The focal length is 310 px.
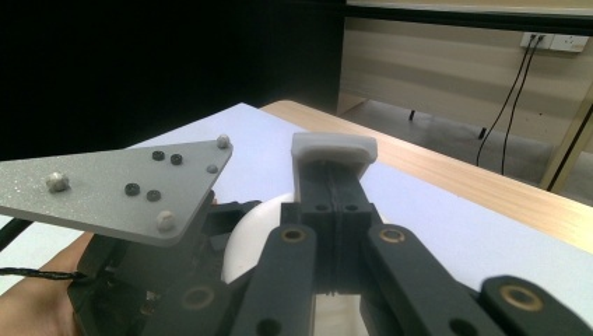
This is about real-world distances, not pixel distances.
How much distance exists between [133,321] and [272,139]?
0.339 metres

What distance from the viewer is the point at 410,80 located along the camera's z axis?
142.1 centimetres

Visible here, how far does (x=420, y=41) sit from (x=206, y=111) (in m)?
0.969

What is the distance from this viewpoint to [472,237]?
27.3 cm

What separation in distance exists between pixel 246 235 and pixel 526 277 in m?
0.243

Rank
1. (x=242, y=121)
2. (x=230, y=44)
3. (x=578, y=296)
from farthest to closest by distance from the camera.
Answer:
(x=230, y=44)
(x=242, y=121)
(x=578, y=296)

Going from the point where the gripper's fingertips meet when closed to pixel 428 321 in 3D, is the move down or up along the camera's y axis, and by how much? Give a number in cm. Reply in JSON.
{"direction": "down", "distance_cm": 1.7}

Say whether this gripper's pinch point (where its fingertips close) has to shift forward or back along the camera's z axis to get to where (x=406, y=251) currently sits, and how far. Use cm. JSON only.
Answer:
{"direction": "back", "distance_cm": 4.8}

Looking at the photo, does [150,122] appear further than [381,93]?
No

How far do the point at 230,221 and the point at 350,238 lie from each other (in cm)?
11.1

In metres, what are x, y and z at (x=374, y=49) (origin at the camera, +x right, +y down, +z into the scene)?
(0.375, -0.566, 1.456)

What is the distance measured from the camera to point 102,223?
9.0 centimetres

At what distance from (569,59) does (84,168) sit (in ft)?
4.647

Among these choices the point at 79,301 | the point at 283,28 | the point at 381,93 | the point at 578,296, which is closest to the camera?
the point at 79,301

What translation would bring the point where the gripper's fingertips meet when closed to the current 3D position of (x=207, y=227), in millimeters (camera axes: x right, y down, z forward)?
(-59, 27, 60)

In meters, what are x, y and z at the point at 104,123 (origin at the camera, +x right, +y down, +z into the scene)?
(-0.449, -0.102, 0.708)

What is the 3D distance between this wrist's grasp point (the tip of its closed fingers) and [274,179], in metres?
0.253

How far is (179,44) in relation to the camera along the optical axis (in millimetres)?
783

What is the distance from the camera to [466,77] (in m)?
1.259

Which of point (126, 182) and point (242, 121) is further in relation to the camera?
point (242, 121)

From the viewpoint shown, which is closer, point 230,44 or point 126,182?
point 126,182

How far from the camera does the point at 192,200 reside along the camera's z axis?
106 millimetres

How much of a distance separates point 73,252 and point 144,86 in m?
0.701

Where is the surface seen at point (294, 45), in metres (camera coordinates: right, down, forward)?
(-0.006, -0.461, 1.147)

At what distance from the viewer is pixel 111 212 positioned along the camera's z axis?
9.5 centimetres

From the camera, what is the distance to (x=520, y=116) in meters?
1.204

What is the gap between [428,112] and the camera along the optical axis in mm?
1443
